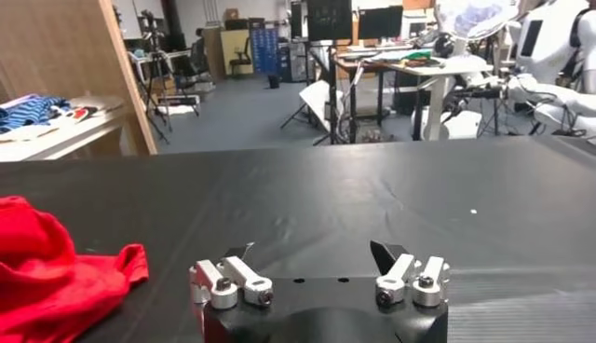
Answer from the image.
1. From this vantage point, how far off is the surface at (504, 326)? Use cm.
23.9 cm
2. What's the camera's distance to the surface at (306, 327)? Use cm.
12.6 cm
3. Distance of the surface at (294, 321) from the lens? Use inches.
5.1 in
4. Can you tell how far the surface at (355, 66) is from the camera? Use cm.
206.2 cm
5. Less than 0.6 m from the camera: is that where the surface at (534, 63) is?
no
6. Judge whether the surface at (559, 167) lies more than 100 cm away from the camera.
no
